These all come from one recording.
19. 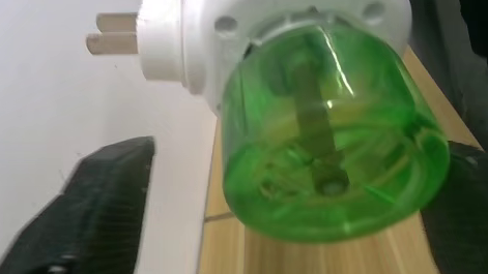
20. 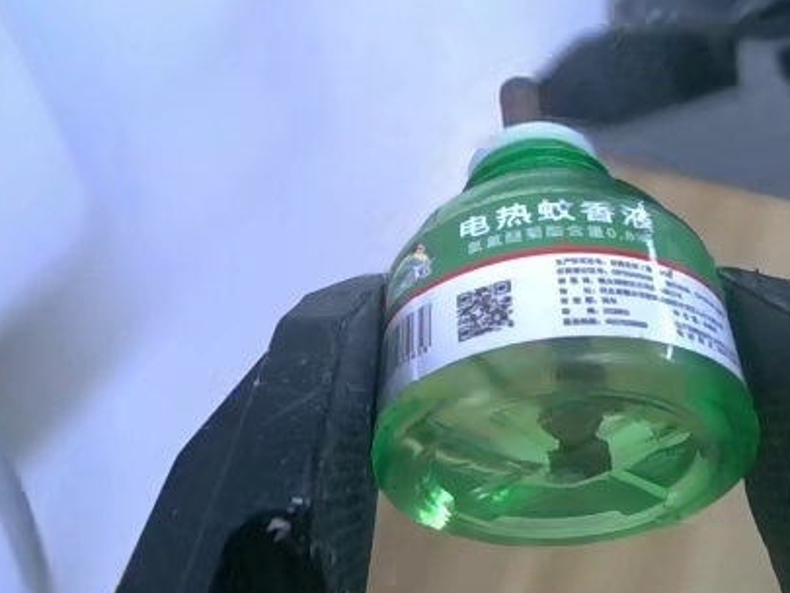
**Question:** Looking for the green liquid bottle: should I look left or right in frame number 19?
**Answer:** right

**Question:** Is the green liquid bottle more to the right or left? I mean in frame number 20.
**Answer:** right

